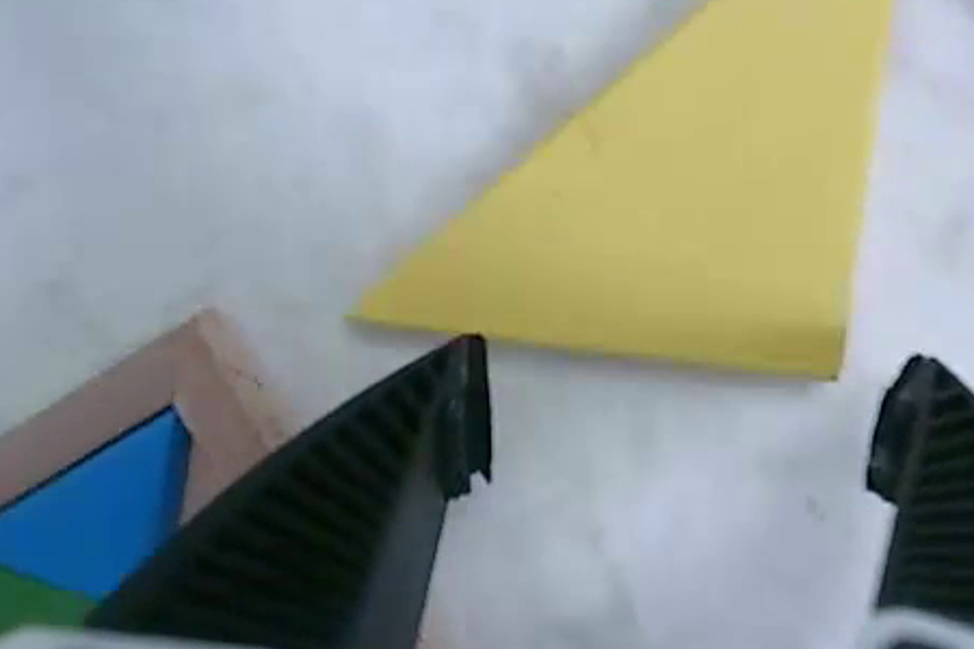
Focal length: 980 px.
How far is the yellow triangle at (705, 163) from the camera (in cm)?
13.5
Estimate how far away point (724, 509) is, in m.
0.15
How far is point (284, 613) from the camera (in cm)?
8.3
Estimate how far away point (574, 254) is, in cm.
14.3
